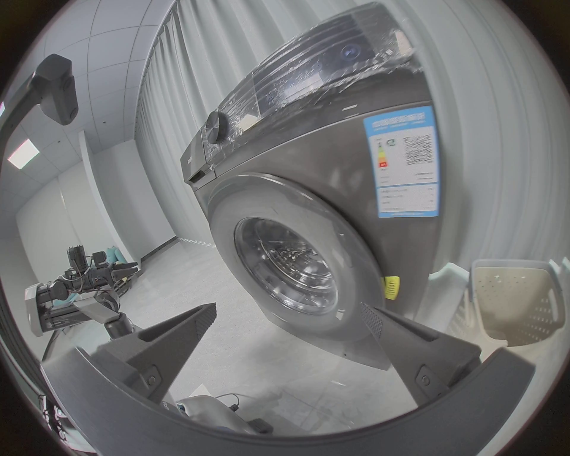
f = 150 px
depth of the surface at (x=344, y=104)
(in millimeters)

120

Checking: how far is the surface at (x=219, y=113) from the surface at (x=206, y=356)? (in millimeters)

1004

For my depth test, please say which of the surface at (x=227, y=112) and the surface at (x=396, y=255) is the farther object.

surface at (x=227, y=112)

